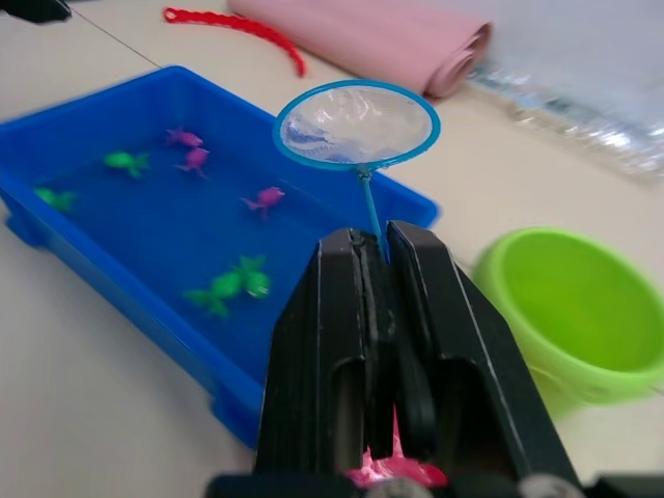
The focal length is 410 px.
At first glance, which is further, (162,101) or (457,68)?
(457,68)

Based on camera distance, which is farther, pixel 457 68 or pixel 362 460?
pixel 457 68

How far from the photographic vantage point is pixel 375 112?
198 millimetres

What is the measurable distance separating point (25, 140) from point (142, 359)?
19.1 cm

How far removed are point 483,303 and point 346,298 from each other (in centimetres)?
2.3

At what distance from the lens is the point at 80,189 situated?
34.9 centimetres

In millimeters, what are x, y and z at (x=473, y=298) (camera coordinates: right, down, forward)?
(23, 9, 67)

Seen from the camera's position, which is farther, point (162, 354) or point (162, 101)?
point (162, 101)

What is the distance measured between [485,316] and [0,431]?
0.959 ft

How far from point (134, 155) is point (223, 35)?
37.3 cm

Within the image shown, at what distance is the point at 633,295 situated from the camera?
0.249 metres

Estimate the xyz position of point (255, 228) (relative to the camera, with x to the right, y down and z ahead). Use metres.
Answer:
(-0.066, -0.014, 0.350)

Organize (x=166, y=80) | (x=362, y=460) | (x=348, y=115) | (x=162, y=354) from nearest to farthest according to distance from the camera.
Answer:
(x=362, y=460)
(x=348, y=115)
(x=162, y=354)
(x=166, y=80)

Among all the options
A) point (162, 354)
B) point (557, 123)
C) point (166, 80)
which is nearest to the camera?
point (162, 354)

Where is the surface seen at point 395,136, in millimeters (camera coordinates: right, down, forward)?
(29, -50, 188)

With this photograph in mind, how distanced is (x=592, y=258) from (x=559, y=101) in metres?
0.449

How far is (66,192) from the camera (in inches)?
13.48

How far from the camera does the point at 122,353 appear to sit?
271 millimetres

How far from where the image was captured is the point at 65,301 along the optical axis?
11.46 inches

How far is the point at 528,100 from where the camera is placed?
0.613 meters

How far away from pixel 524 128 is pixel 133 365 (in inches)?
22.66

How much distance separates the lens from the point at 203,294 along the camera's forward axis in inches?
11.57

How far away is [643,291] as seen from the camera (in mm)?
246
